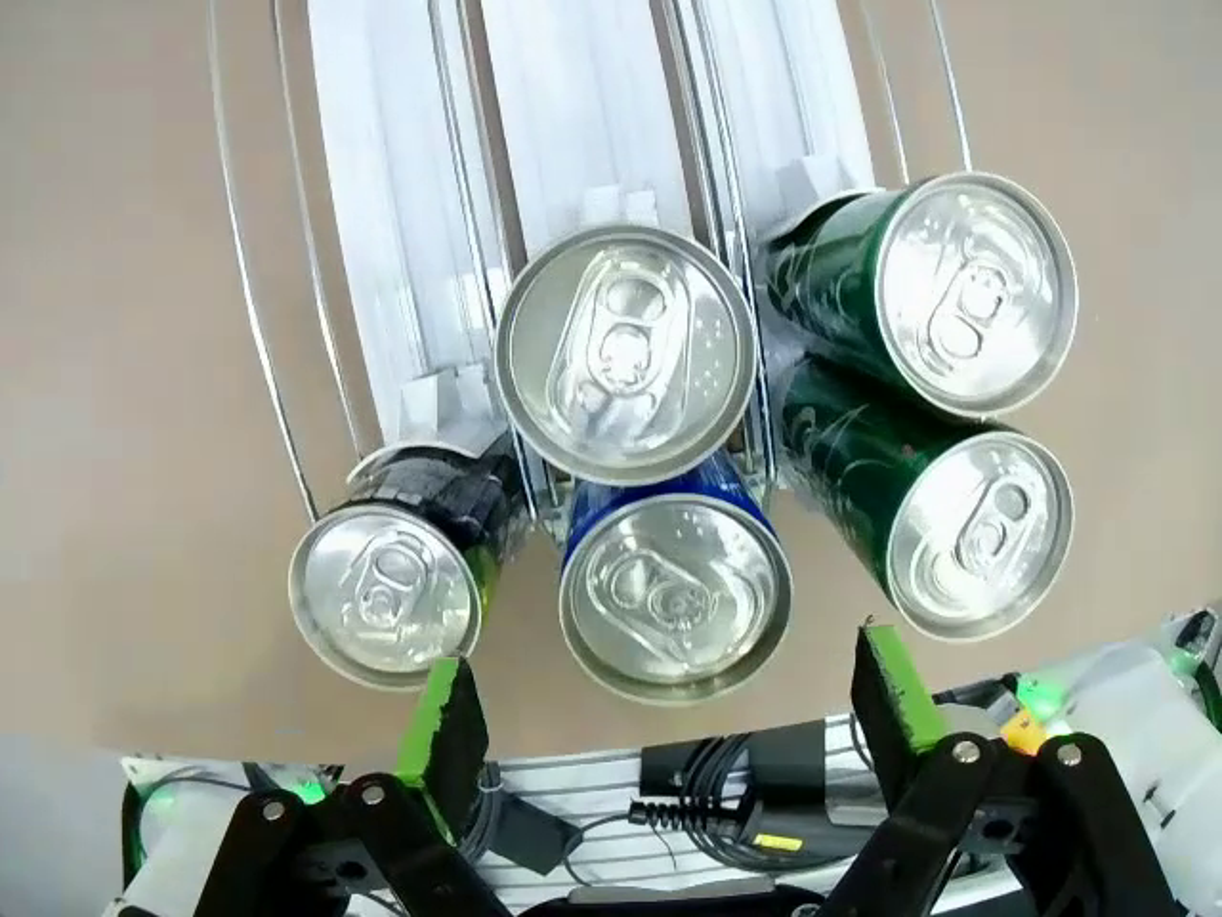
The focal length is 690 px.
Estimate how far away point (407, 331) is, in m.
0.262
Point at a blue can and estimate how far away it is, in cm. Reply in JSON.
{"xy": [673, 593], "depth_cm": 14.7}
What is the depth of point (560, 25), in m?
0.225
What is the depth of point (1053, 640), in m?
0.319
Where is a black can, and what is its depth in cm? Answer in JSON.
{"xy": [386, 593], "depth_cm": 16.3}
